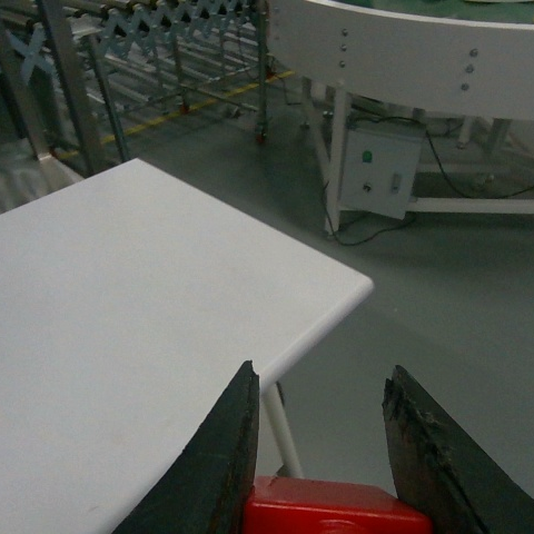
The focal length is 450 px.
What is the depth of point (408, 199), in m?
1.59
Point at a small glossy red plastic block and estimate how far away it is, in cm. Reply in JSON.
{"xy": [282, 505], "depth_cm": 7.4}
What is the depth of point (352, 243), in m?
1.81
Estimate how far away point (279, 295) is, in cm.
50.2
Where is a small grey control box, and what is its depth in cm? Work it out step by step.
Location: (383, 149)
Opposite edges: (368, 210), (388, 121)
Apparent size = √((388 - 368)² + (210 - 121)²) = 91 px
Physical size ≈ 32.2 cm
Depth = focal length × physical size / apparent size = 450 × 32.2 / 91 = 159.2 cm
